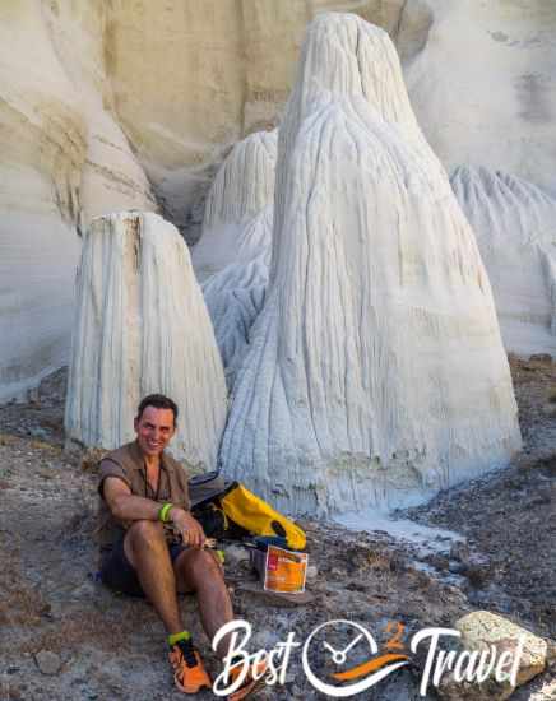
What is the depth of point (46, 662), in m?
3.021
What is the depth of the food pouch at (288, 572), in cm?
357.8
